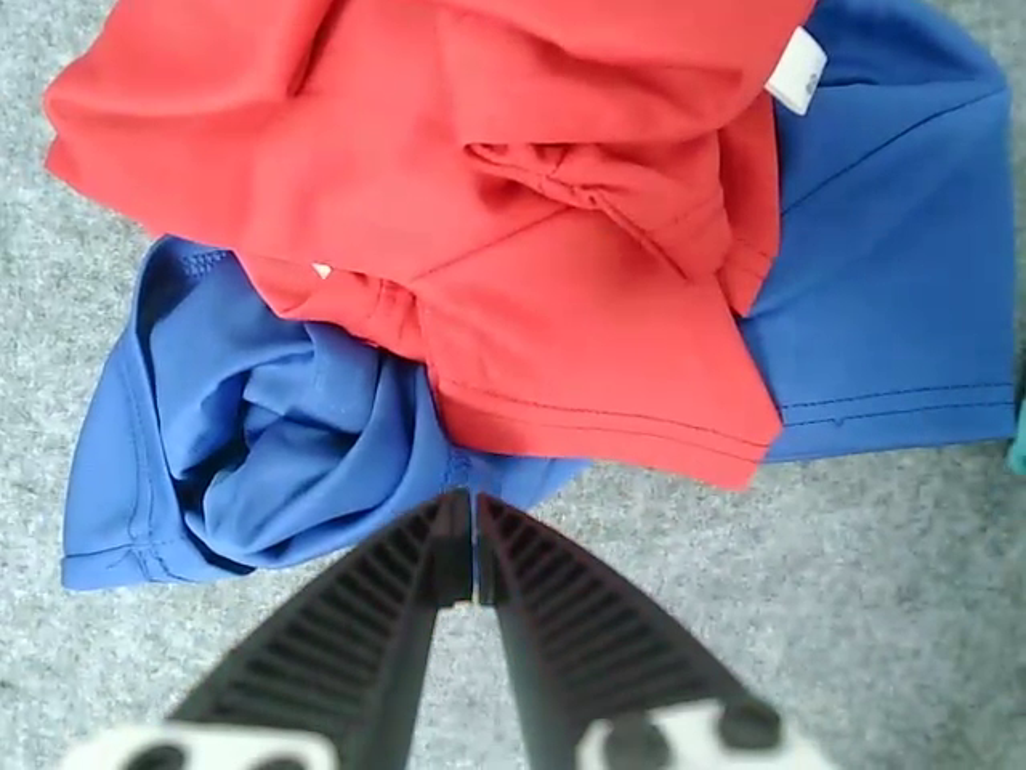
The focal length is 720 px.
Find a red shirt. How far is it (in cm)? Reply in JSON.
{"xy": [529, 185], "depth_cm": 16.8}
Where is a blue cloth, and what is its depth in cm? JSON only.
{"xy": [247, 417], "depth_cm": 20.3}
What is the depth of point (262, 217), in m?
0.18
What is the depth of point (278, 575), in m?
0.25
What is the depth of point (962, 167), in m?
0.20
